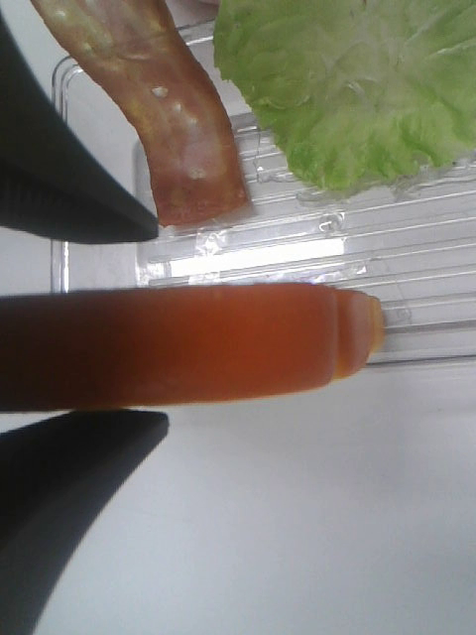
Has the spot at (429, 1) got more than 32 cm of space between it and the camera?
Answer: Nope
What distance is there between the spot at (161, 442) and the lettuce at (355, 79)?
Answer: ~17 cm
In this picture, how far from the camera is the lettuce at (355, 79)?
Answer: ~20 cm
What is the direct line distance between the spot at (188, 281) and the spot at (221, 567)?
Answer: ~12 cm
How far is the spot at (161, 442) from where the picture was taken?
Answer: ~22 cm
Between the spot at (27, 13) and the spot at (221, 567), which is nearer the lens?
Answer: The spot at (221, 567)
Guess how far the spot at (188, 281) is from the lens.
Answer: ~23 cm
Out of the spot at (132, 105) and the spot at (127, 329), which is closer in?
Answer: The spot at (127, 329)
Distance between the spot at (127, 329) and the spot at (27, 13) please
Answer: ~28 cm
